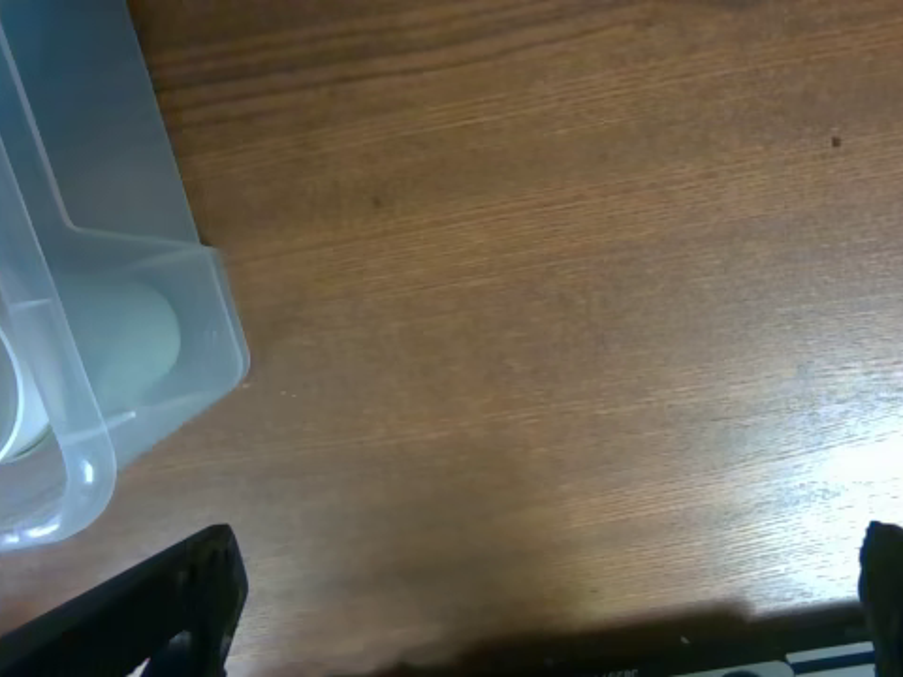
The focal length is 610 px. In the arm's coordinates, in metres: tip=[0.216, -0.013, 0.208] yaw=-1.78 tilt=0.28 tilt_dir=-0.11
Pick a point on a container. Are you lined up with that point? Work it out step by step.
Container: pixel (126, 237)
Spot straight below the gripper: (553, 342)
Error right in the image ~ -0.200 m
Error up in the image ~ 0.052 m
Image right, in the arm's axes = (cos(yaw), sin(yaw)) = (cos(-1.78), sin(-1.78)) = (-0.208, -0.978)
Image up, in the arm's axes = (-sin(yaw), cos(yaw)) = (0.978, -0.208)
Move = error right * image right + error up * image up = -0.200 * (-0.208, -0.978) + 0.052 * (0.978, -0.208) = (0.092, 0.185) m
Goal = tip + move = (0.216, -0.013) + (0.092, 0.185) = (0.308, 0.172) m
Length of the move = sqrt(0.092**2 + 0.185**2) = 0.207 m
Lined up (within 0.02 m)? 0.207 >= 0.02, so no
